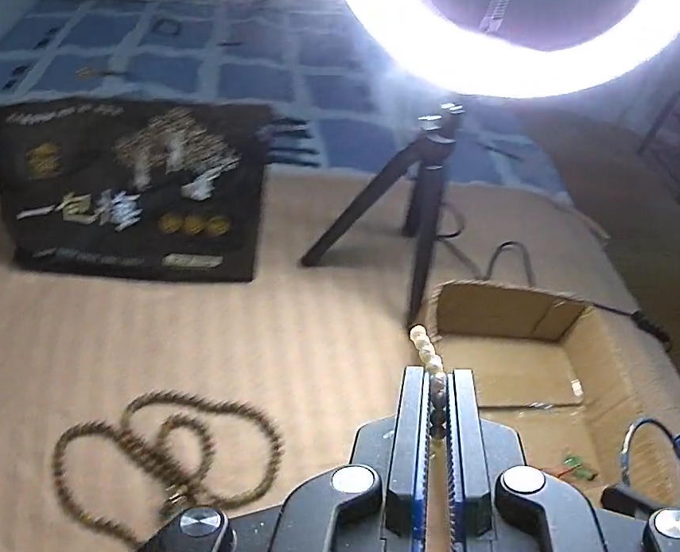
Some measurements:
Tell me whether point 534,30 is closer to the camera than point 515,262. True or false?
true
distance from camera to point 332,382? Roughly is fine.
15 in
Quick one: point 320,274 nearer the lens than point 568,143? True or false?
true
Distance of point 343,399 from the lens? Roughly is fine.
15 in
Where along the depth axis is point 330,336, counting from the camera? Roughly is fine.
16 in
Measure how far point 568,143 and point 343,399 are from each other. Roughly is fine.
63 in
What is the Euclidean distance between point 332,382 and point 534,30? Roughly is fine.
12 in
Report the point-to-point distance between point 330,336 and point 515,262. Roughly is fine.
10 in
